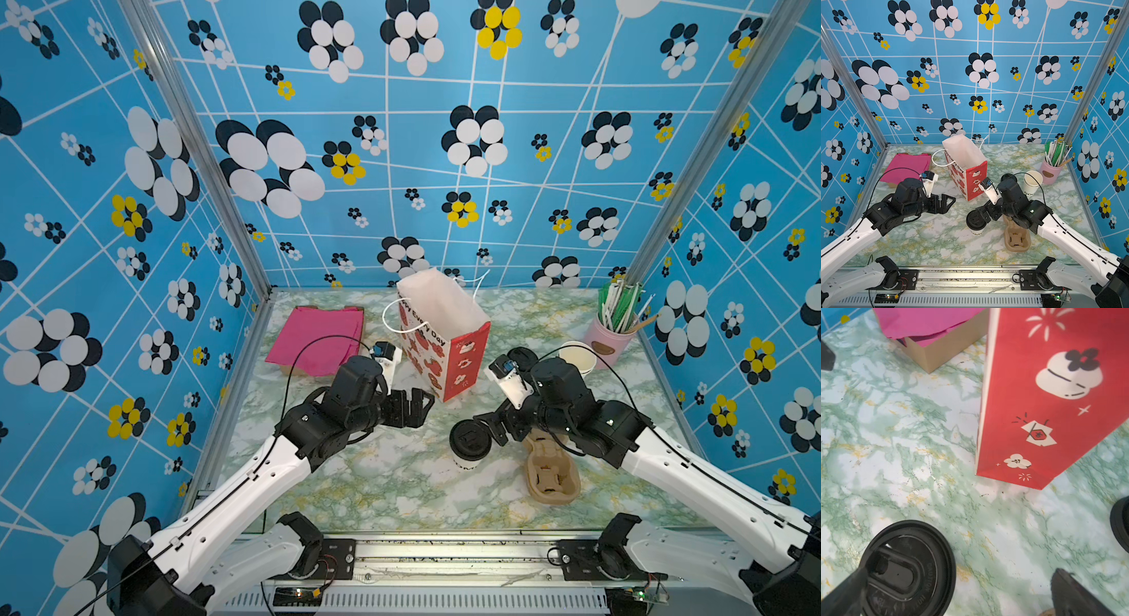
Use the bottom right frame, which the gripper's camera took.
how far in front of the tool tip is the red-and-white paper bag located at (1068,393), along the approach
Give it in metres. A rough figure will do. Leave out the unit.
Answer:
0.09
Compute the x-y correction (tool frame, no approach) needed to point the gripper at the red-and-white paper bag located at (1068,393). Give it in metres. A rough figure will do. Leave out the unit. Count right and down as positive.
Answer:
(+0.08, -0.07)
